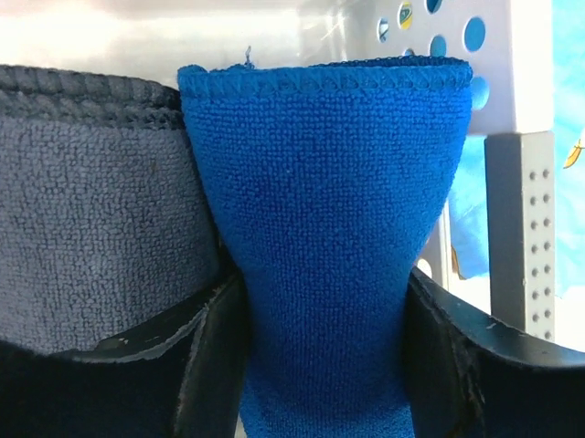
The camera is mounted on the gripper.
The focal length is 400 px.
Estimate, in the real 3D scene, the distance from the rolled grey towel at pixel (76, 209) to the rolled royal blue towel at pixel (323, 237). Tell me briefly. They're about 0.059 m apart.
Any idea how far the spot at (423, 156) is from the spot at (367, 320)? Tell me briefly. roughly 0.044 m
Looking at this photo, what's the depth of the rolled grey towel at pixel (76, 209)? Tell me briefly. I'd say 0.098 m.
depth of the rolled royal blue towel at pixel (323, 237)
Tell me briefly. Close to 0.090 m.
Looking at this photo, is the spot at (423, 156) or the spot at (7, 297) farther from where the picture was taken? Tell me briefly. It's the spot at (7, 297).
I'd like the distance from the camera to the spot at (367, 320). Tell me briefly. 0.099 m, roughly.
